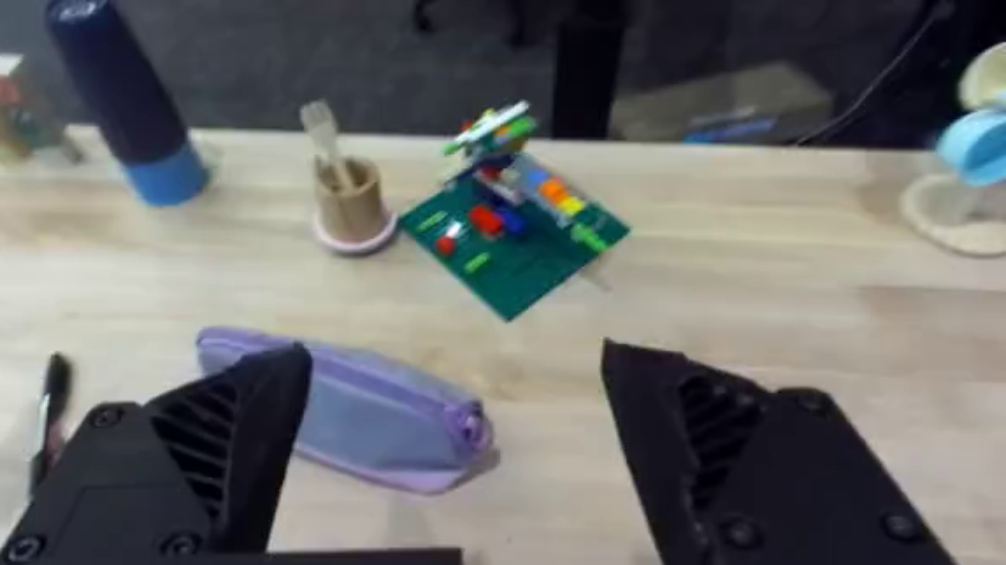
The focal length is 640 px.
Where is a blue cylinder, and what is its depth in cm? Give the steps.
Location: (125, 97)
Edges: (93, 114), (159, 78)
Span in pixels = √((159 − 93)² + (114 − 78)²) = 75 px
Real span ≈ 6.6 cm
Depth = focal length × real span ÷ span in pixels = 640 × 6.6 ÷ 75 = 56.3 cm
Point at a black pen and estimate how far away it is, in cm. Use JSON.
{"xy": [55, 379], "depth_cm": 52.9}
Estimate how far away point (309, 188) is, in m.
0.661
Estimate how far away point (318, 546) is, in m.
0.451
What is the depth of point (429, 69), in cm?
224.7
